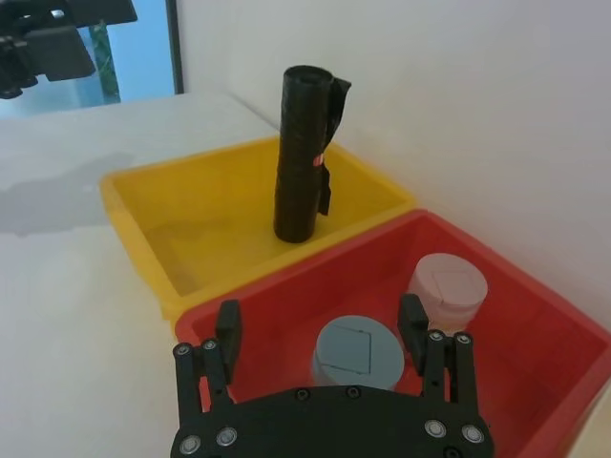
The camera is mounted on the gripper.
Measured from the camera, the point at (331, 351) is 20.1 cm away.
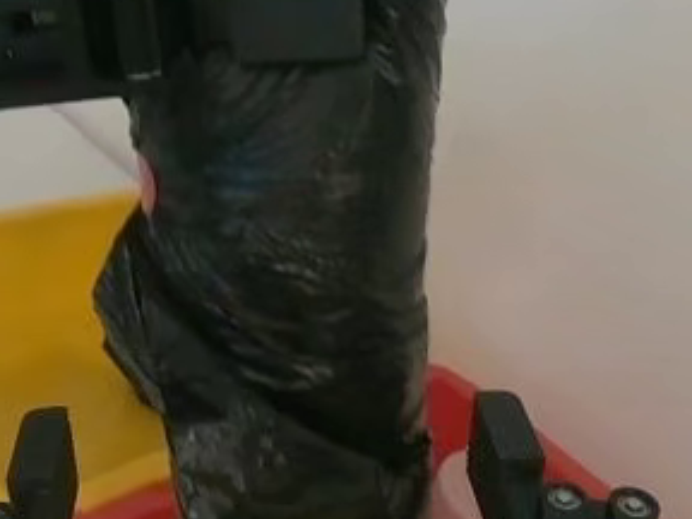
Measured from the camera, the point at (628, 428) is 46.6 cm away.
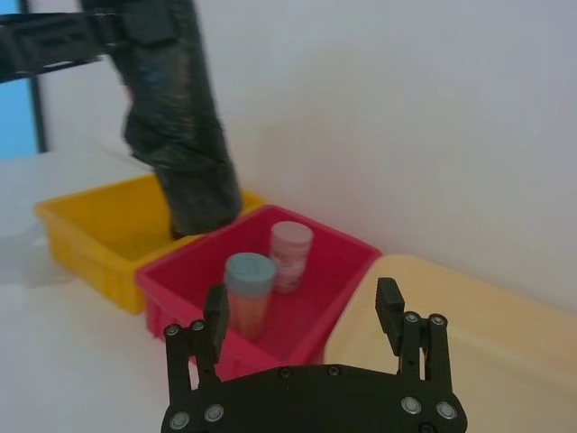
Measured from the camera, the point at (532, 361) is 39.2 cm away.
